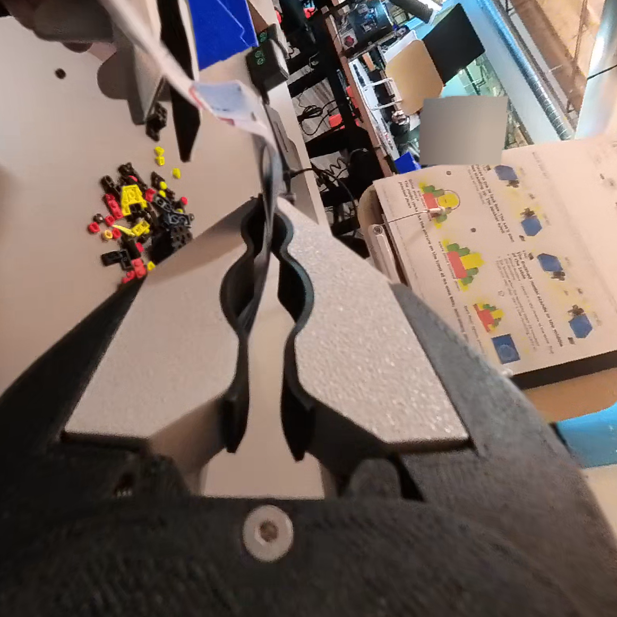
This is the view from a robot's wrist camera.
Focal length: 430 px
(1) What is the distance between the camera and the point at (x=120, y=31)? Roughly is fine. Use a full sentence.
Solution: The point at (x=120, y=31) has a depth from the camera of 16 cm.
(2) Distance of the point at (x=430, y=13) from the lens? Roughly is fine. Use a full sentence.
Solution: Looking through the camera, the point at (x=430, y=13) is about 202 cm away.
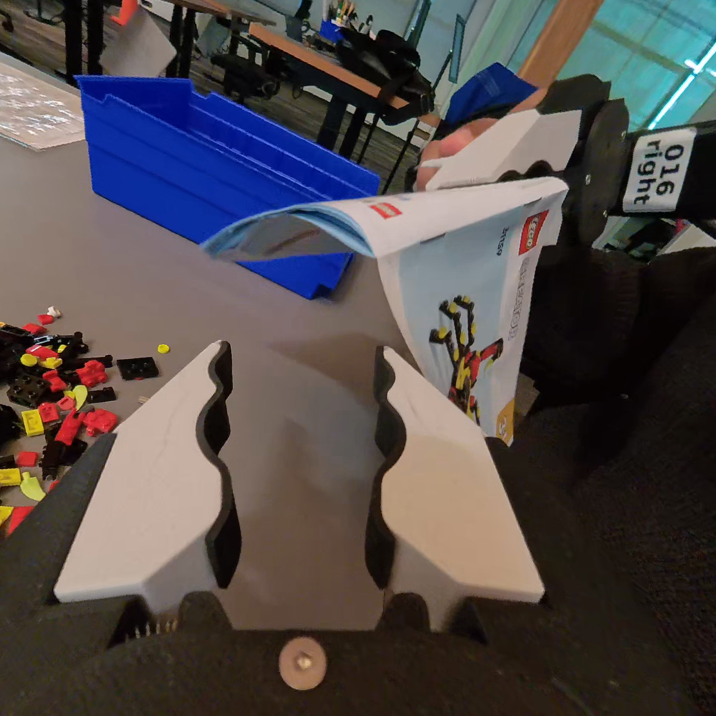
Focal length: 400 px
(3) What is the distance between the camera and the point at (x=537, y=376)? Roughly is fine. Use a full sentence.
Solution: The point at (x=537, y=376) has a depth from the camera of 42 cm.
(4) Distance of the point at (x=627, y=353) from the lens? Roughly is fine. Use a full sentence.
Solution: Looking through the camera, the point at (x=627, y=353) is about 38 cm away.
